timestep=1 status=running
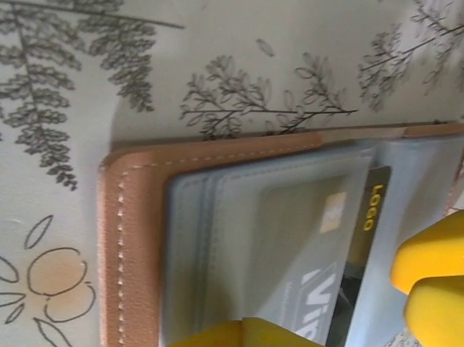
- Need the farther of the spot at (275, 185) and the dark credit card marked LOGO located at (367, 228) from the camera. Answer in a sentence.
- Of the spot at (275, 185) and the dark credit card marked LOGO located at (367, 228), the one sitting further away is the dark credit card marked LOGO located at (367, 228).
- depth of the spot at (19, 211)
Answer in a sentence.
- From the viewpoint of this photo, the spot at (19, 211) is 0.06 m away.
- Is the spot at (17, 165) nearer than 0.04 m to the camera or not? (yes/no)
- no
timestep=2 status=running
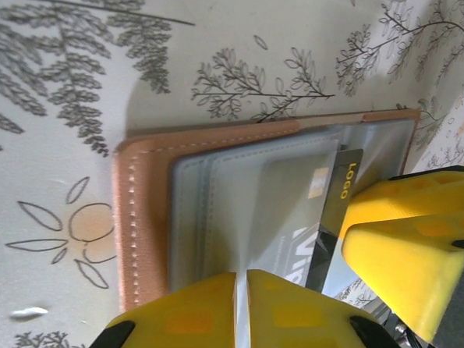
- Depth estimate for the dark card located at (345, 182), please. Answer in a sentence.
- From the viewpoint of this photo, the dark card located at (345, 182) is 0.13 m away.
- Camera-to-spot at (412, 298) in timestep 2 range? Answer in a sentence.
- The distance between the lens and the spot at (412, 298) in timestep 2 is 0.10 m.
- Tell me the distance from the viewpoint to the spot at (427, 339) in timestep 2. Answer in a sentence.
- Seen from the camera, the spot at (427, 339) in timestep 2 lies at a depth of 0.10 m.
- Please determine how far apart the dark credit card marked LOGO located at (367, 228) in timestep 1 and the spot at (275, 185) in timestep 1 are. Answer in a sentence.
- Going straight from the dark credit card marked LOGO located at (367, 228) in timestep 1 to the spot at (275, 185) in timestep 1 covers 0.05 m.
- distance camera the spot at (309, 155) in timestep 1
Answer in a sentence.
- Relative to the camera, the spot at (309, 155) in timestep 1 sits at a depth of 0.10 m.
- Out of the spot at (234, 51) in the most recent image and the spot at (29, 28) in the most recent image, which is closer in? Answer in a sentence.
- Of the spot at (234, 51) in the most recent image and the spot at (29, 28) in the most recent image, the lower depth value goes to the spot at (29, 28) in the most recent image.
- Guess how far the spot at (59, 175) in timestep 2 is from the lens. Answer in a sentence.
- The spot at (59, 175) in timestep 2 lies at roughly 0.06 m from the camera.
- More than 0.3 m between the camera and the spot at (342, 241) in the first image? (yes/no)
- no
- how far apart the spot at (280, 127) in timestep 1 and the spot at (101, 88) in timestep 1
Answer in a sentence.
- Measured in 3D, the distance from the spot at (280, 127) in timestep 1 to the spot at (101, 88) in timestep 1 is 0.05 m.
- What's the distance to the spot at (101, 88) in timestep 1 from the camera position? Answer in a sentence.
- The spot at (101, 88) in timestep 1 has a depth from the camera of 0.07 m.
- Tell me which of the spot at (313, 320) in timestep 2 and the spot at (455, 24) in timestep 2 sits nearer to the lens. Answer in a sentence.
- For the spot at (313, 320) in timestep 2 versus the spot at (455, 24) in timestep 2, closer to the camera is the spot at (313, 320) in timestep 2.
